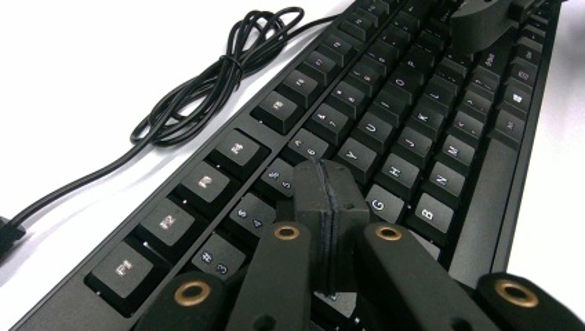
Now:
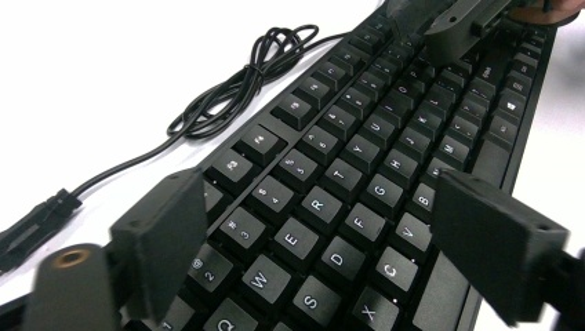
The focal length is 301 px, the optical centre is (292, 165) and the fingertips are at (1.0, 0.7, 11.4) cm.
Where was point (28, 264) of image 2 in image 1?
out of view
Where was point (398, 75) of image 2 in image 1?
[394, 65]
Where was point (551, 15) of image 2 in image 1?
out of view
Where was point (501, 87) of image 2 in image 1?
[505, 76]
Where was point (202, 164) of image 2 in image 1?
[170, 181]
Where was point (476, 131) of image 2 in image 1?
[481, 129]
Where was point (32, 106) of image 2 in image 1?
out of view
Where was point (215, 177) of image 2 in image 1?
[186, 197]
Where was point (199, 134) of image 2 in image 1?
[169, 140]
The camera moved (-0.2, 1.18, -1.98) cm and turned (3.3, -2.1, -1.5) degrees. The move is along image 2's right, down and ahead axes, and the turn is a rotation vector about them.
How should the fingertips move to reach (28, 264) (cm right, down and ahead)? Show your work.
Same point in image 1: out of view, so can't triangulate
Depth by eye ~ 12.1 cm
Right of the camera ~ -10.8 cm
Down from the camera ~ 4.0 cm
From the fingertips = (right, down, depth) - fingertips = (-10.8, 4.0, 12.1) - (1.0, 0.7, 11.4) = (-11.8, 3.3, 0.7) cm
Between the fingers? no
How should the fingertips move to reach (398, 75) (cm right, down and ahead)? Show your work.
Same point in image 1: (394, 65)
Lens distortion: small
Without the rotation = (394, 65) rotated by (-3.3, 2.1, 1.5) degrees = (407, 86)
Parallax in y = 86 - 75 = 11 px
Pixels from centre = 86 - 165 = -79 px
Depth = (focal length * move down - pixels from centre * move ahead) / parallax = (301 * 1.18 - (-79) * (-1.98)) / 11 = (355.18 - 156.42) / 11 = 198.76 / 11 = 18.1 cm
Right of the camera = (x - centre x) * depth / focal length = (398 - 292) * 18.1 / 301 = 6.4 cm
Down from the camera = (y - centre y) * depth / focal length = (75 - 165) * 18.1 / 301 = -5.4 cm
From the fingertips = (right, down, depth) - fingertips = (6.4, -5.4, 18.1) - (1.0, 0.7, 11.4) = (5.4, -6.1, 6.7) cm
Between the fingers? no
